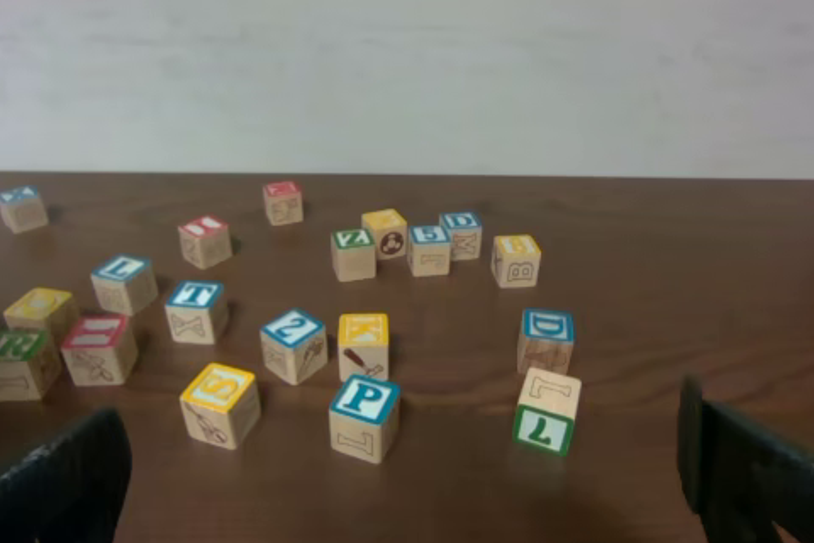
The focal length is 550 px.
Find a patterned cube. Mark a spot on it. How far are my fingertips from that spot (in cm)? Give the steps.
Where the fingertips would meet: pixel (397, 459), depth ≈ 9.5 cm
Patterned cube: pixel (292, 336), depth ≈ 33.3 cm
Forward = object depth - fingertip depth = 33.3 - 9.5 = 23.8 cm
Right of the fingertips ≈ -6.4 cm
Down from the fingertips ≈ 1.3 cm
Distance = √(forward² + right² + down²) = √(23.8² + (-6.4)² + 1.3²) = 24.7 cm
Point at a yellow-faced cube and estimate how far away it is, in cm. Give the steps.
Location: (514, 258)
Edge pixels: (516, 236), (516, 287)
Size in the image = 287 - 236 = 51 px
Real size ≈ 4.0 cm
Distance = focal length × real size / size in the image = 550 × 4.0 / 51 = 43.1 cm
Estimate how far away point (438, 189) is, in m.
0.60
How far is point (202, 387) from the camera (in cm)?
29.6
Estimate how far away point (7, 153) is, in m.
0.60
